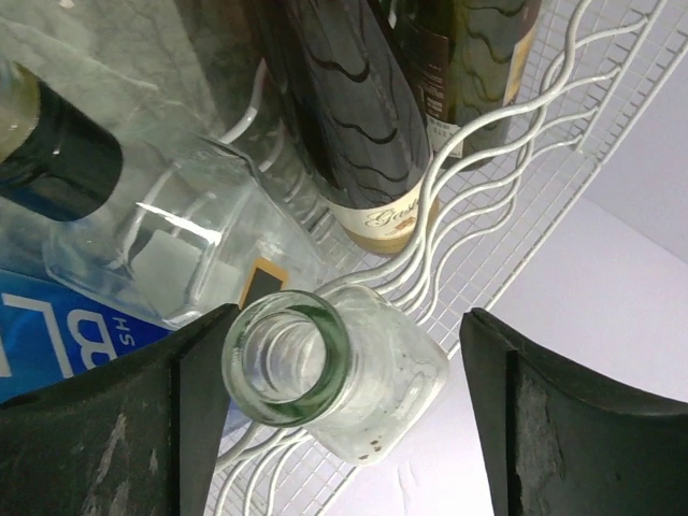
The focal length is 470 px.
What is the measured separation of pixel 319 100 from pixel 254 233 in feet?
0.220

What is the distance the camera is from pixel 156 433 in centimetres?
8.9

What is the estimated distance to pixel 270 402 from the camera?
3.88 inches

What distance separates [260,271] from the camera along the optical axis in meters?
0.185

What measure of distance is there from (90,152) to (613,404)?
4.89 inches

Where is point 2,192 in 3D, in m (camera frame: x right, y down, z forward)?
(-0.080, -0.015, 0.113)

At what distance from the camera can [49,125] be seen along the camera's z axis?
0.107 m

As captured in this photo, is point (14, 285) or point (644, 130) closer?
point (14, 285)

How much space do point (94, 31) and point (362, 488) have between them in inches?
17.96

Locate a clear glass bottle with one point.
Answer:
(287, 360)

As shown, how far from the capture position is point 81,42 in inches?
6.25

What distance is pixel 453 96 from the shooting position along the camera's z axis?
273mm

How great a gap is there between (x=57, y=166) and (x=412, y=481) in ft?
1.526

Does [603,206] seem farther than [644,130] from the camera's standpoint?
Yes

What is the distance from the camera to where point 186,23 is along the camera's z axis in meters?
0.183

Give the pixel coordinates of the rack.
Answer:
(507, 141)

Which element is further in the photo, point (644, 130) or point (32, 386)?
point (644, 130)

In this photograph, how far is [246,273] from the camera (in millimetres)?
176

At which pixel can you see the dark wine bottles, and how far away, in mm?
[357,119], 206 mm

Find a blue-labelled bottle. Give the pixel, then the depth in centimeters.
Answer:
(3, 334), 14.4 centimeters

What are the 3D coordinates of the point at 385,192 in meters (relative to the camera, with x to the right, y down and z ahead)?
(0.023, -0.035, 0.249)
